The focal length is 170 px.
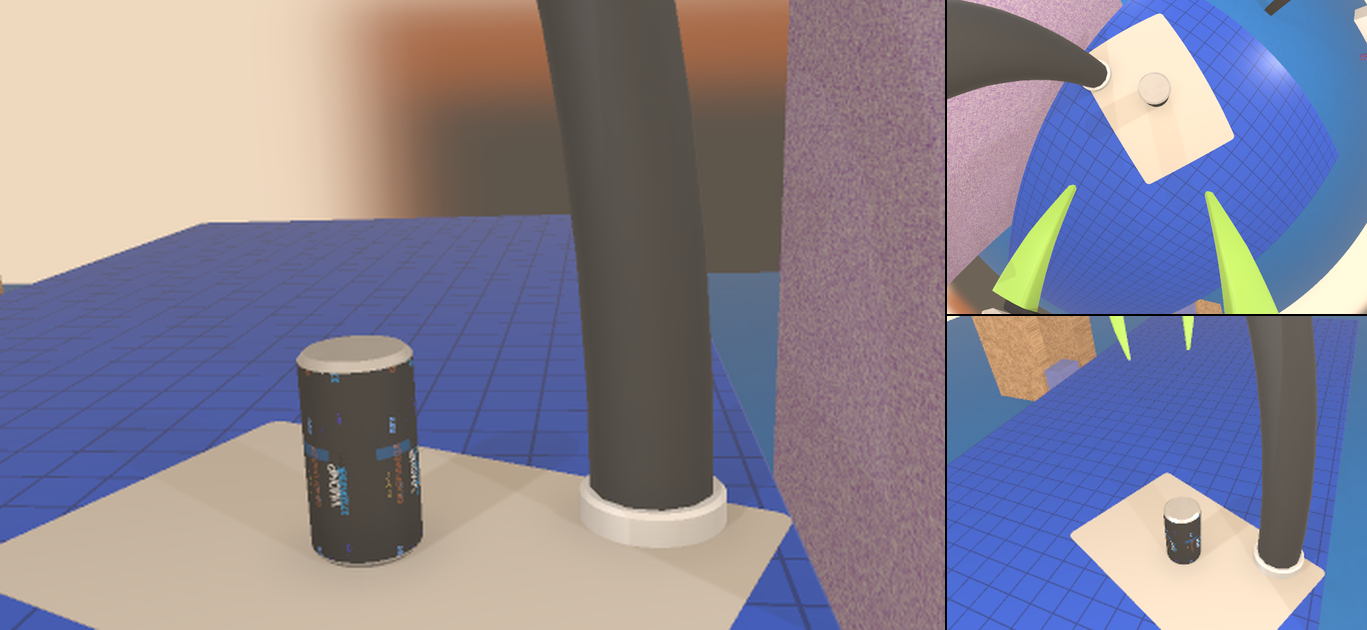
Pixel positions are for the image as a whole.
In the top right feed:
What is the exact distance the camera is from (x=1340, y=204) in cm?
130.6

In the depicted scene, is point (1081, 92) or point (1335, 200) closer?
point (1081, 92)

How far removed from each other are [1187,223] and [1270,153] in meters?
0.350

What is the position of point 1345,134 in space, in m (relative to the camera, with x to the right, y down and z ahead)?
(2.099, -0.245, 1.094)

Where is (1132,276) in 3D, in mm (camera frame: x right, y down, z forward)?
(-104, 507, 610)

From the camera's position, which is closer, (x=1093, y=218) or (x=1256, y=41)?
(x=1256, y=41)

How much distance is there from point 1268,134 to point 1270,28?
4.077 ft

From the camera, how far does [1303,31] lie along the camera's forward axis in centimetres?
88.4

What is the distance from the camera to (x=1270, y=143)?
458 mm

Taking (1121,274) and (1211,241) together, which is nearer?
(1211,241)

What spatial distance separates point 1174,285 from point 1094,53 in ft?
3.062

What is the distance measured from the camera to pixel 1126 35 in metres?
0.396

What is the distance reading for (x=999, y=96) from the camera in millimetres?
434

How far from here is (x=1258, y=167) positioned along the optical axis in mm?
477

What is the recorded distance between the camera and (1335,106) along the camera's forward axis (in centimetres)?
103.4

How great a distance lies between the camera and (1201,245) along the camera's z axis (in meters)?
0.554

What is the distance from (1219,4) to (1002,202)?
212.7 centimetres
